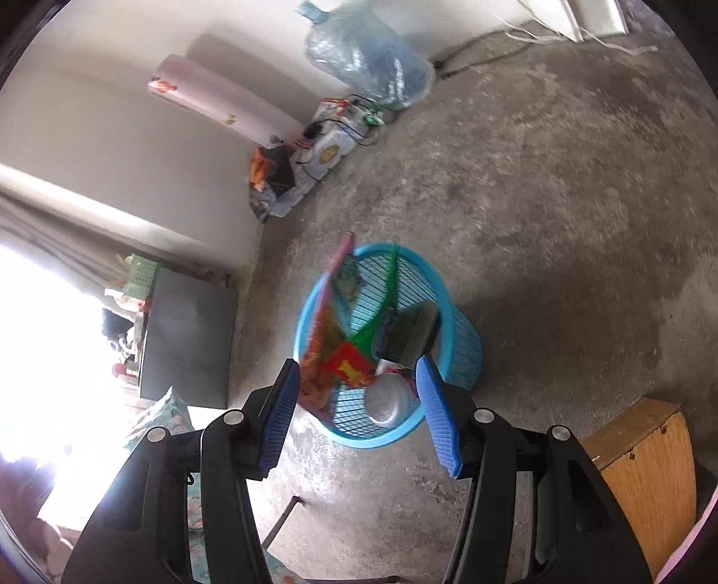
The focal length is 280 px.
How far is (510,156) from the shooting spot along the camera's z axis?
45.4cm

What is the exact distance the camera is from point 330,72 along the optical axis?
2.222 feet

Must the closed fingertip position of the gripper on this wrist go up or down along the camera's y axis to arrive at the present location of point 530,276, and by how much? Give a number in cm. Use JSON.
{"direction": "up", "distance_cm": 6.9}

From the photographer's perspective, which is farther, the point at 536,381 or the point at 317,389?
the point at 536,381

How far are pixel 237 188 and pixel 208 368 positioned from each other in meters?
0.832

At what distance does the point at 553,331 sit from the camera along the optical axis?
1.119 feet

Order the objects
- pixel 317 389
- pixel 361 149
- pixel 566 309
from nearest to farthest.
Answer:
pixel 317 389 → pixel 566 309 → pixel 361 149

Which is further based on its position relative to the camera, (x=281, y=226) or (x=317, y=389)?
(x=281, y=226)

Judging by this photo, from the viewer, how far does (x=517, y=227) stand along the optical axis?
421mm

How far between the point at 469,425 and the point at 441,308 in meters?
0.193

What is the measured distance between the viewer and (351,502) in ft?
1.655

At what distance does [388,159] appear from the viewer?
0.723 metres

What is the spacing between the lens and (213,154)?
1.067 meters

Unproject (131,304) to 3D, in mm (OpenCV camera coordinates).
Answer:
(-1037, 37, 965)

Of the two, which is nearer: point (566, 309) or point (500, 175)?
point (566, 309)

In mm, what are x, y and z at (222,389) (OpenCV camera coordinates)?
(-595, 413, 1079)

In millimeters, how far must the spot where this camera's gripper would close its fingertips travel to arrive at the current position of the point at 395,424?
186

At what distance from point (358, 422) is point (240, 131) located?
3.591 ft

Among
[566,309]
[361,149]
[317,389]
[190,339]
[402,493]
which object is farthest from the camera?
[190,339]

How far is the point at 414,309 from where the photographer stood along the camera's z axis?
305mm

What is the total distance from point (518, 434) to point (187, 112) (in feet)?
5.189

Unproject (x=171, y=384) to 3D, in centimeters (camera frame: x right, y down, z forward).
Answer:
(-75.2, 35.6, 90.3)

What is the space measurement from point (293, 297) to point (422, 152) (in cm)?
58.1

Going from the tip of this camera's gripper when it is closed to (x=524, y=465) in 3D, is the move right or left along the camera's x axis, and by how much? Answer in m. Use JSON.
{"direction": "right", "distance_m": 0.052}

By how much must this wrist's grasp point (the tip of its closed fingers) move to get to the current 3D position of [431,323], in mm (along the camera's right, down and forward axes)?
(77, -9, 149)

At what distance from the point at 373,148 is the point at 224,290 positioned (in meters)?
0.894

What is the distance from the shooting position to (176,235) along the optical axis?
962 mm
